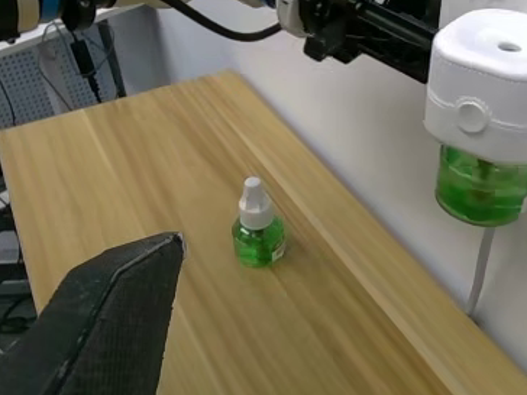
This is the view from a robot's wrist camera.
* **the spare bottle at 256,230_width (millimeters):** 39
* **the heater at 507,81 distance to camera (millimeters):** 215
